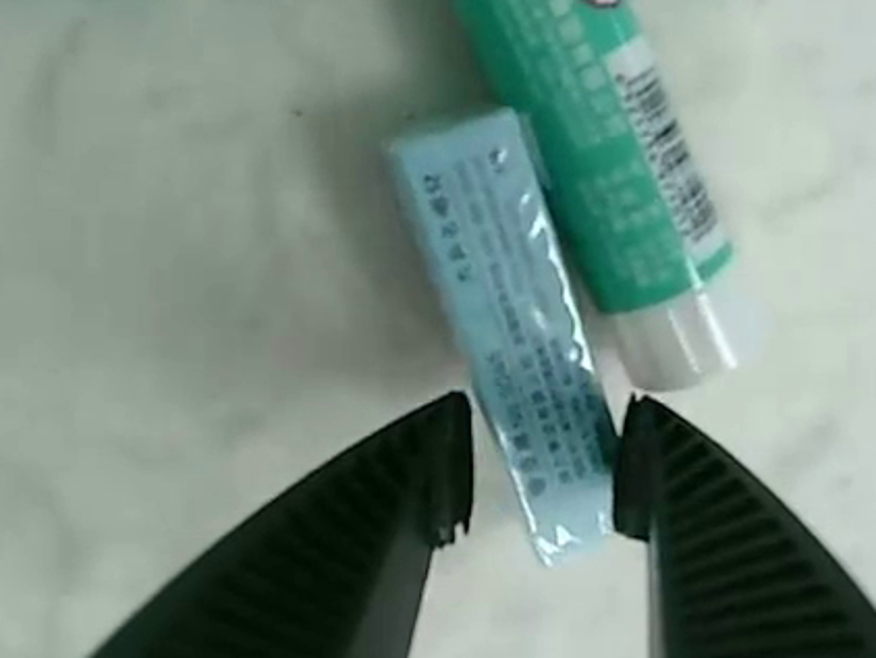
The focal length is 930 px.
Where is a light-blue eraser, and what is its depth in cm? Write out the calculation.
Position in the image: (513, 320)
Opposite edges: (449, 125), (588, 542)
Size in the image = √((588 - 449)² + (542 - 125)²) = 440 px
Real size ≈ 6.3 cm
Depth = focal length · real size / size in the image = 930 · 6.3 / 440 = 13.3 cm
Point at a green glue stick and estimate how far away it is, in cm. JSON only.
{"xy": [590, 115], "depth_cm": 12.6}
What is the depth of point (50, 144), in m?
0.124
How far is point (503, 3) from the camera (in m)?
0.123
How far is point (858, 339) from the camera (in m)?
0.153
